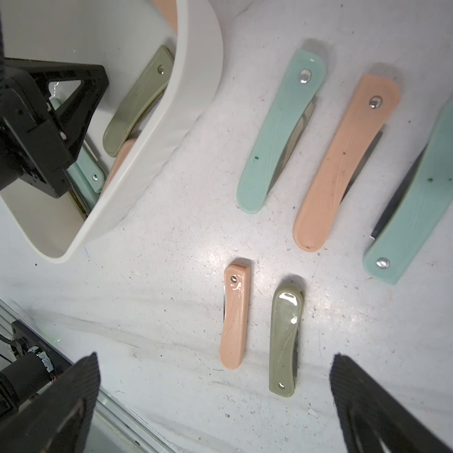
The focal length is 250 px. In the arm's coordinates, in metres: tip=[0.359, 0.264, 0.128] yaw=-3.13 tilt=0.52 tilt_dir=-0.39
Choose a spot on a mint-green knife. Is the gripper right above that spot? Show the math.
Mint-green knife: pixel (290, 110)
Going straight down, the gripper lands at: (285, 262)
Gap right in the image: about -0.001 m
Gap up in the image: about 0.097 m
Image right, in the arm's axes = (cos(yaw), sin(yaw)) = (cos(-3.13), sin(-3.13)) = (-1.000, -0.012)
Image up, in the arm's axes = (-sin(yaw), cos(yaw)) = (0.012, -1.000)
Move = gap right * image right + gap up * image up = -0.001 * (-1.000, -0.012) + 0.097 * (0.012, -1.000) = (0.002, -0.097) m
Target = tip + move = (0.359, 0.264) + (0.002, -0.097) = (0.361, 0.167) m
Distance to move = sqrt(0.002^2 + (-0.097)^2) = 0.097 m
Lined up (within 0.02 m)? 0.097 >= 0.02, so no
